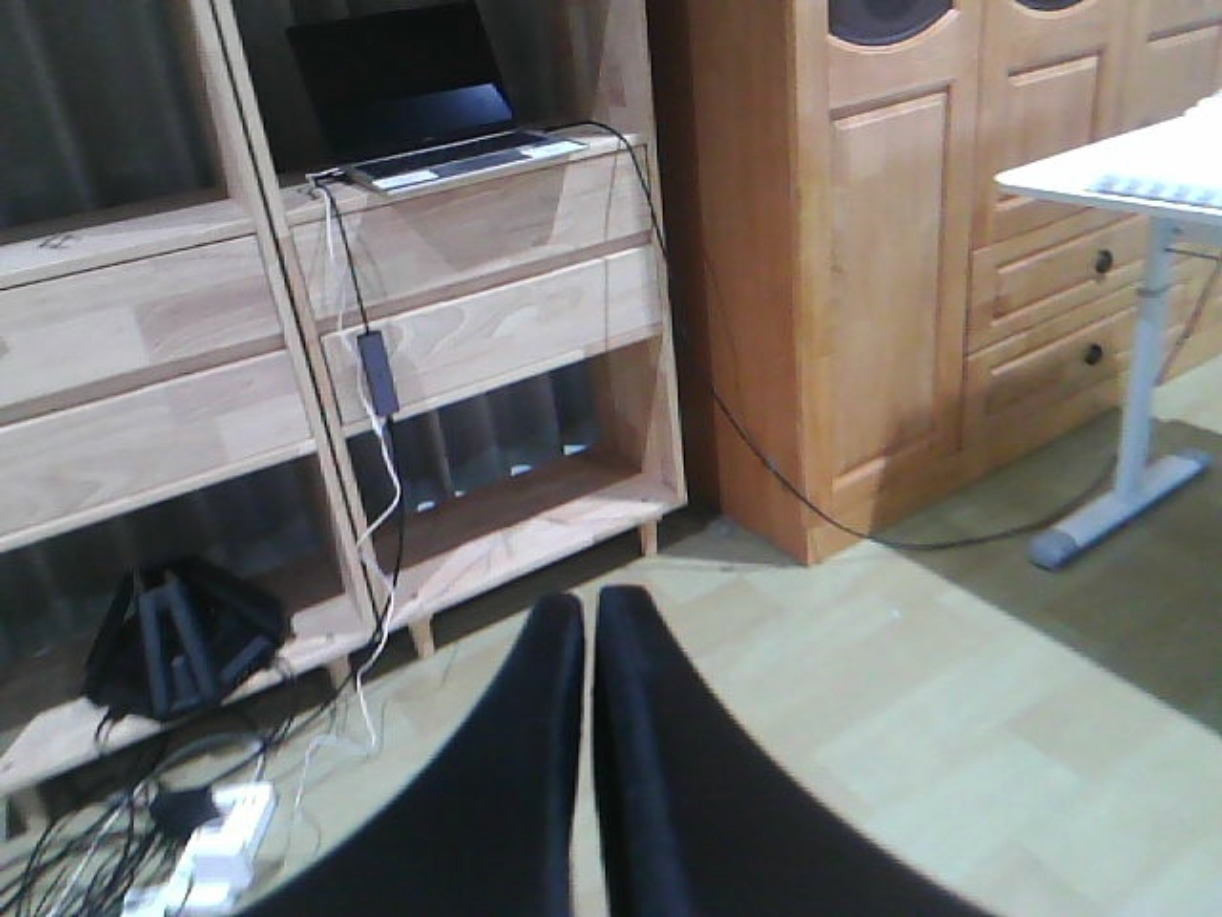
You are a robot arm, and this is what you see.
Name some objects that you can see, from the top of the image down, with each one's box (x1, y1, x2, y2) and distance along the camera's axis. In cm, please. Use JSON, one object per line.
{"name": "wooden shelf unit", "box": [0, 0, 685, 797], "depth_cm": 119.8}
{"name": "wooden cabinet", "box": [653, 0, 1222, 562], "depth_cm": 158.9}
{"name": "wooden cabinet", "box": [262, 0, 685, 651], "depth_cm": 143.2}
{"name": "wooden cabinet", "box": [0, 0, 369, 797], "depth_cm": 121.3}
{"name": "black laptop", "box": [286, 2, 582, 191], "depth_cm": 144.6}
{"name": "white table", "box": [997, 115, 1222, 569], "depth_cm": 125.9}
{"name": "black power adapter", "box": [357, 329, 401, 418], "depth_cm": 129.6}
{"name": "black bag", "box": [84, 558, 286, 722], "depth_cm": 137.0}
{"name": "white power strip", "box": [122, 781, 275, 917], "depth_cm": 123.1}

